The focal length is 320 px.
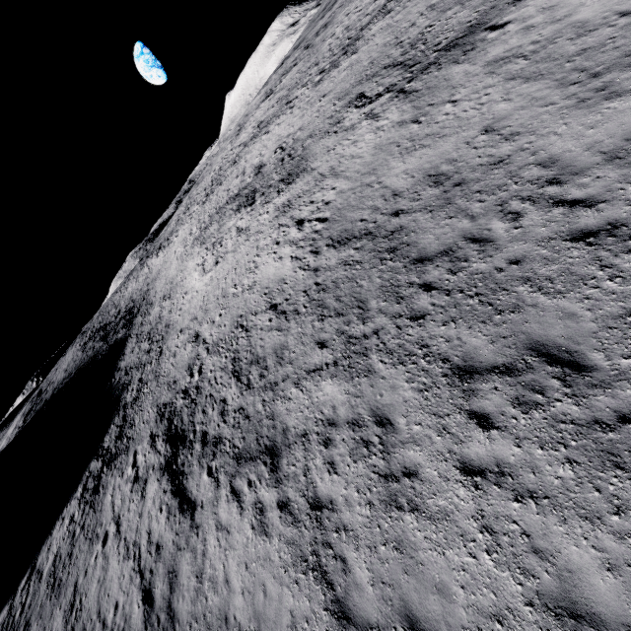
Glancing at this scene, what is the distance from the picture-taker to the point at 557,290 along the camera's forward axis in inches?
276

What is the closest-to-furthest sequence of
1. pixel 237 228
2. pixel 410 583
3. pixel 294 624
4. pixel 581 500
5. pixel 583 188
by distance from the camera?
pixel 581 500 < pixel 410 583 < pixel 294 624 < pixel 583 188 < pixel 237 228

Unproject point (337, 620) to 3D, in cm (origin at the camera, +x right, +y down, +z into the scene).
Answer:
(47, 643, 665)

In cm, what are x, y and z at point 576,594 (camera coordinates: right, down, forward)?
(391, 418, 473)

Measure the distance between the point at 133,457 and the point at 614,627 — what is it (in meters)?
19.8

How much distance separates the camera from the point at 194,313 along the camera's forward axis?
24047 mm

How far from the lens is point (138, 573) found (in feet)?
38.6

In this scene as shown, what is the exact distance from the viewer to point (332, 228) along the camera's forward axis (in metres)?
14.9

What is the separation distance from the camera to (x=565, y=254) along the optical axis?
23.9ft

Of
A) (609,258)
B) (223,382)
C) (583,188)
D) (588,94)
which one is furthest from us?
(223,382)

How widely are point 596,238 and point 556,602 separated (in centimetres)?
699

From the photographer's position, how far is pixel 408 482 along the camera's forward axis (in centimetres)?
708

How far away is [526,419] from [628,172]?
20.6 ft

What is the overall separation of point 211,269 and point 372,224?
17712 millimetres

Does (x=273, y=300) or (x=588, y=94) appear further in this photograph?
(x=273, y=300)

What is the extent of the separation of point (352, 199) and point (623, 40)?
31.4ft

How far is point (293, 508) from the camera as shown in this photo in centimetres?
879

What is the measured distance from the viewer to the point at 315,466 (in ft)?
29.5

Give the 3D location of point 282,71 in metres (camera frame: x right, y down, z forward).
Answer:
(-6.37, -47.03, 60.81)

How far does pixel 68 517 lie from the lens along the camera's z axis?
63.4ft

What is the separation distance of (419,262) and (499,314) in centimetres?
322

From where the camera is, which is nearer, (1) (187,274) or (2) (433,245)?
(2) (433,245)

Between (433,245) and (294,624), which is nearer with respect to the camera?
(294,624)
